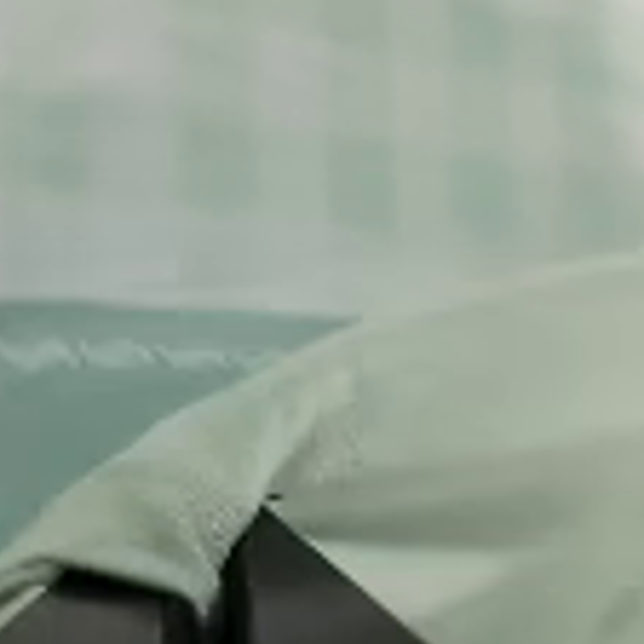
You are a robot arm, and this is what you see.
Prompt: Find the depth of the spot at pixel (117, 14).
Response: 52.7cm

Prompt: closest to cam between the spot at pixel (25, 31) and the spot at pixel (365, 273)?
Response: the spot at pixel (25, 31)

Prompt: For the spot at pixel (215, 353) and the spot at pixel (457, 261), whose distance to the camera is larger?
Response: the spot at pixel (457, 261)

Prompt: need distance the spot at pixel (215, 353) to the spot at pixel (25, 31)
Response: 14.2cm

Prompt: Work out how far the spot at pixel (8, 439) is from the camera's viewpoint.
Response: 47.9cm

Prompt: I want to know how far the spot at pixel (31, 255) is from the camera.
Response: 49.3cm

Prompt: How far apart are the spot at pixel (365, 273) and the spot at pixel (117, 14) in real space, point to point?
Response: 15.3cm

